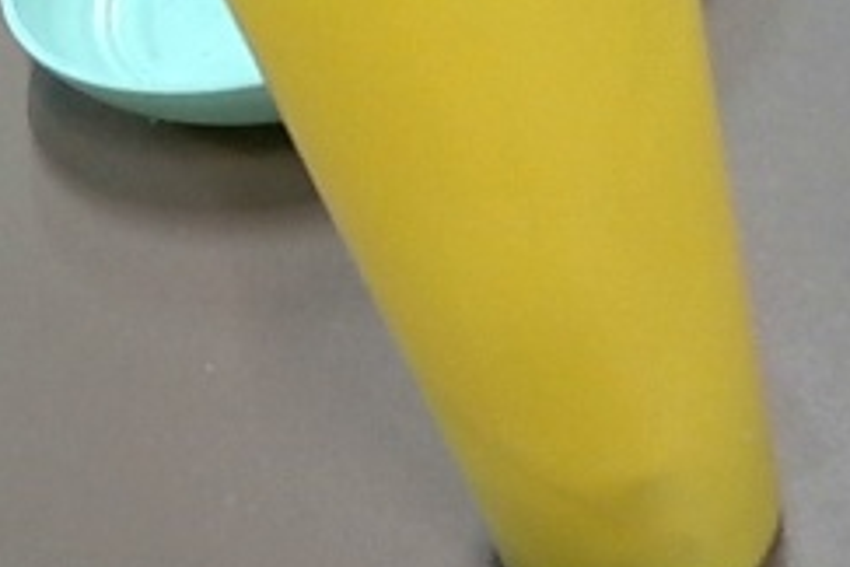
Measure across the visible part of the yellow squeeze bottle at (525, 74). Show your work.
Physical size ≈ 4.4 cm
Edge pixels: (285, 118), (705, 42)
Apparent size = sqrt((705 - 285)^2 + (118 - 42)^2) = 427 px
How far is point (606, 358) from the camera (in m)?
0.159
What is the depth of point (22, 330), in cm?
31.2
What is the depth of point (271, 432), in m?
0.267
